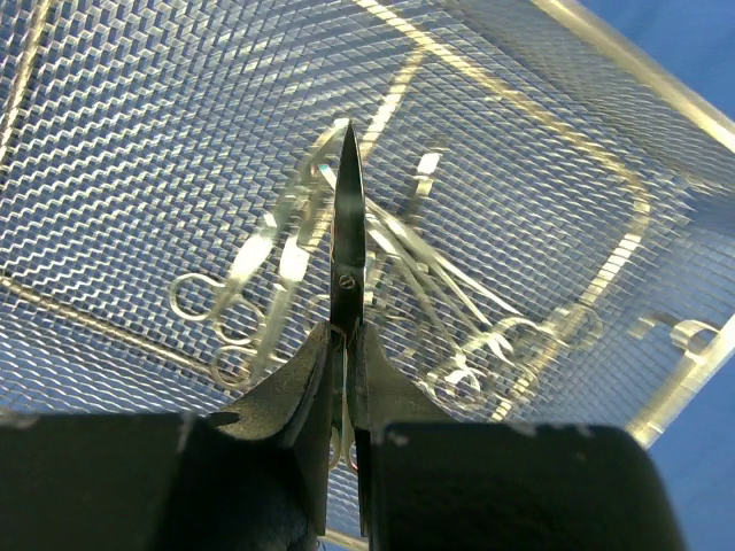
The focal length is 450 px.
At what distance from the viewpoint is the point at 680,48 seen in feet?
0.714

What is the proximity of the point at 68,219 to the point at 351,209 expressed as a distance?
17.2cm

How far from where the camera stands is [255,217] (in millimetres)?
230

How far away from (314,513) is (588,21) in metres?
0.174

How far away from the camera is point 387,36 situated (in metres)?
0.206

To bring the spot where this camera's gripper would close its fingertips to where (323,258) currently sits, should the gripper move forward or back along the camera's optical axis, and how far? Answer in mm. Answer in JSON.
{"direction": "forward", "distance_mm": 91}

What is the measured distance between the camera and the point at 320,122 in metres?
0.217

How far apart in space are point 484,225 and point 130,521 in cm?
23.0

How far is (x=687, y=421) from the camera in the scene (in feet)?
0.987

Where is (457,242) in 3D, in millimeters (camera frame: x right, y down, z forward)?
(50, -20, 243)

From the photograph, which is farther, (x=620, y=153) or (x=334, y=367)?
(x=620, y=153)

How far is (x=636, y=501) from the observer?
0.098 feet

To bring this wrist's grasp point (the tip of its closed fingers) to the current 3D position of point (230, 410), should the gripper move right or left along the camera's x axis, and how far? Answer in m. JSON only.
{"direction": "left", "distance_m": 0.018}

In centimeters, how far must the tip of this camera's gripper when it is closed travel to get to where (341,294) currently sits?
1.6

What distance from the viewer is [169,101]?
210 mm

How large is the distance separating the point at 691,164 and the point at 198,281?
25.4 cm

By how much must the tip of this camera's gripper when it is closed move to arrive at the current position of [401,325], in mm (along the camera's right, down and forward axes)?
(26, 8, 108)

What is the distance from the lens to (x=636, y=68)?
159 millimetres

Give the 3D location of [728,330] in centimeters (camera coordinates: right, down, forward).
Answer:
(16.3, 2.2, 20.0)

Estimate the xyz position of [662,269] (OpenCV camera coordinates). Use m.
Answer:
(0.167, -0.006, 0.252)

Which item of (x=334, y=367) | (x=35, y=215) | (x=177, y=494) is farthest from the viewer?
(x=35, y=215)

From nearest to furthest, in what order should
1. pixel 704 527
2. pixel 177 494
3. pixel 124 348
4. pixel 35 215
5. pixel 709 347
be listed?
pixel 177 494 → pixel 709 347 → pixel 35 215 → pixel 124 348 → pixel 704 527

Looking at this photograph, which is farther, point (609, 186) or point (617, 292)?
point (617, 292)

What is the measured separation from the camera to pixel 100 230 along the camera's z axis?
0.228m

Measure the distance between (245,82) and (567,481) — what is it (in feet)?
0.720

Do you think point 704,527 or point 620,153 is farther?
point 704,527

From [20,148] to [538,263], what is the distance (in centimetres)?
26.8
